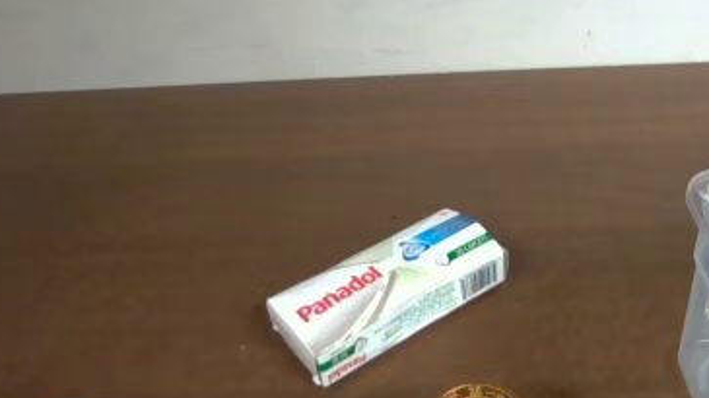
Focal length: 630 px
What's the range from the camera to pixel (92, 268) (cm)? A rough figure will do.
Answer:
41 centimeters.
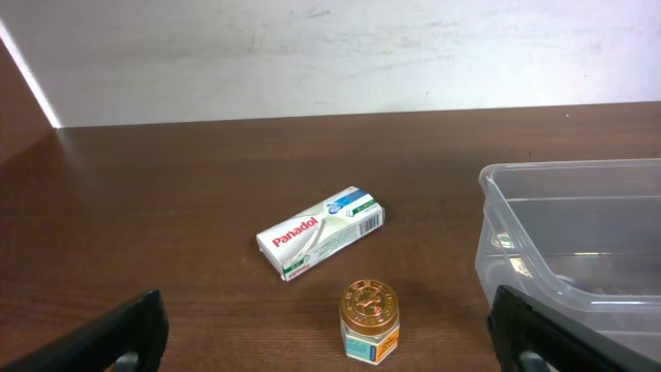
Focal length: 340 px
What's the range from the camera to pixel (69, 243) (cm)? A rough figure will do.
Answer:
37 centimeters.
